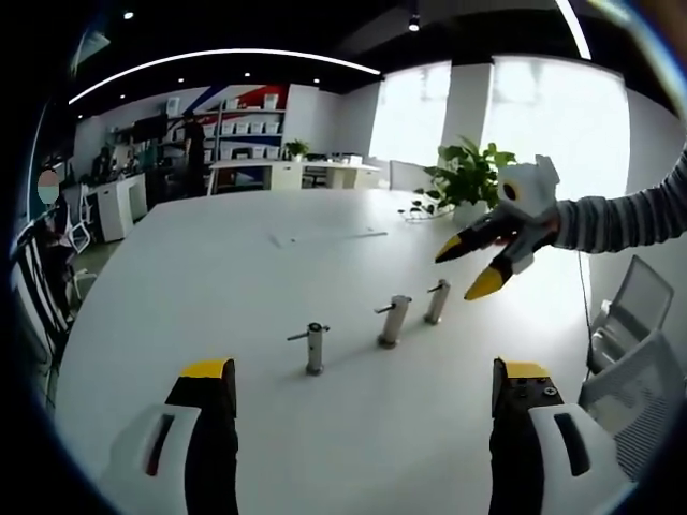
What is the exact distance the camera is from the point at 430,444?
14.7 cm

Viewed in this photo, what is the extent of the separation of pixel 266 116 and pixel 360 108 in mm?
2132

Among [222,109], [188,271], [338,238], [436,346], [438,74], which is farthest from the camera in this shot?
[222,109]

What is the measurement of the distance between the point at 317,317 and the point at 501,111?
3053mm

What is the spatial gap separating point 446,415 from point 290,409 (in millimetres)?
150

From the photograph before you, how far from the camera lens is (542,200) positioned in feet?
0.614

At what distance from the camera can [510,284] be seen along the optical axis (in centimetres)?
45.0

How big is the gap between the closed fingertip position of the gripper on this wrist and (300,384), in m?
0.118

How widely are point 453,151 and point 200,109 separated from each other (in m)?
5.504

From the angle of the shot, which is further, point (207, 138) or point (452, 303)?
point (207, 138)

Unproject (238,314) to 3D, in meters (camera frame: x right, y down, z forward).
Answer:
(-0.158, 0.069, 0.263)

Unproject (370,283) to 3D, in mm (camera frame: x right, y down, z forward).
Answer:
(20, 36, 378)

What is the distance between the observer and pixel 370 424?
0.166 meters

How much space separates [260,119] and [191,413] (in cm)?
553.8

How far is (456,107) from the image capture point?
2.237 meters

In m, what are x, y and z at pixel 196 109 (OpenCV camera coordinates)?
(-3.596, -3.388, 3.187)

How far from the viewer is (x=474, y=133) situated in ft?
7.084

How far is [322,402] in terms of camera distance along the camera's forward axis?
181mm

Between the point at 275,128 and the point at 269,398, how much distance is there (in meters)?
5.448

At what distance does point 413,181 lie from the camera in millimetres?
1776

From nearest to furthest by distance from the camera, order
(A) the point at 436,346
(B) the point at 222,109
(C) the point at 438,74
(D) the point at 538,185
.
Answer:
(D) the point at 538,185 < (A) the point at 436,346 < (C) the point at 438,74 < (B) the point at 222,109

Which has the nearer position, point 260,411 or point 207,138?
point 260,411

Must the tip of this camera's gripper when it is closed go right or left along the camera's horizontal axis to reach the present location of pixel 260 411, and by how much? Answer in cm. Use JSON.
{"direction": "left", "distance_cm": 9.2}

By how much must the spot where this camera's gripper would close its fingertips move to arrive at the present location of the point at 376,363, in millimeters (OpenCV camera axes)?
(16, 53, 118)

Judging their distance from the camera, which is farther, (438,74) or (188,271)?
(438,74)

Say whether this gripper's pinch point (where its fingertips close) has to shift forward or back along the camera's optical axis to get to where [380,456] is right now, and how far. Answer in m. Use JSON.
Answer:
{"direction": "forward", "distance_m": 0.021}

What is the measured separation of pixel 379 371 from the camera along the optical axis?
0.223 metres
